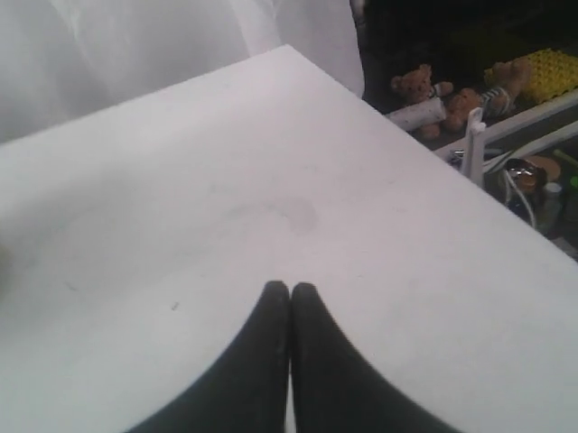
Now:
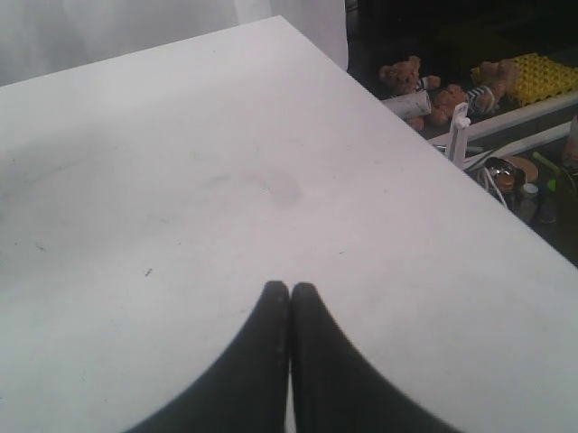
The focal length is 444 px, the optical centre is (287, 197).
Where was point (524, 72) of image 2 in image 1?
[538, 69]
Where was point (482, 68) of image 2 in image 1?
[495, 69]
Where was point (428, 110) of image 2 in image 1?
[443, 116]
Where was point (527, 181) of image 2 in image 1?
[550, 180]
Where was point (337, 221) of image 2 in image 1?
[353, 245]
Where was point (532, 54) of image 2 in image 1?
[545, 50]
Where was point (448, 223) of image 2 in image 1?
[461, 240]
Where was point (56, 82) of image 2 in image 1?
[80, 127]
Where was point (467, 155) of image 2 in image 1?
[486, 158]
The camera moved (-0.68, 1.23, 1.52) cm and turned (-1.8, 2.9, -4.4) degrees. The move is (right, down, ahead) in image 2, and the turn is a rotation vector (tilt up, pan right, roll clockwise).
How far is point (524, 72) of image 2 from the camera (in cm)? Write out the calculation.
Same point in image 1: (538, 69)
Lens distortion: small
Corrected for the turn = (538, 69) rotated by (1.8, -2.9, 4.4) degrees = (521, 76)
Parallax in y = 76 - 72 = 4 px, too small to triangulate
Depth by eye ~ 174.7 cm
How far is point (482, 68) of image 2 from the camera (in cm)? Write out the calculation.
Same point in image 1: (495, 69)
Lens distortion: small
Corrected for the turn = (495, 69) rotated by (1.8, -2.9, 4.4) degrees = (479, 72)
Parallax in y = 72 - 68 = 4 px, too small to triangulate
Depth by eye ~ 179.6 cm
